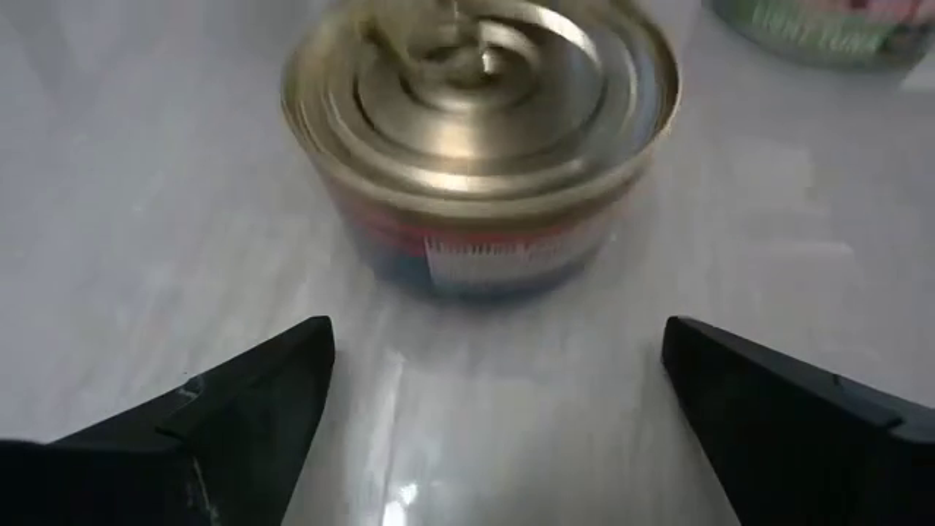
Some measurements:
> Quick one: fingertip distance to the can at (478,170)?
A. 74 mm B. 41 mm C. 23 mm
B.
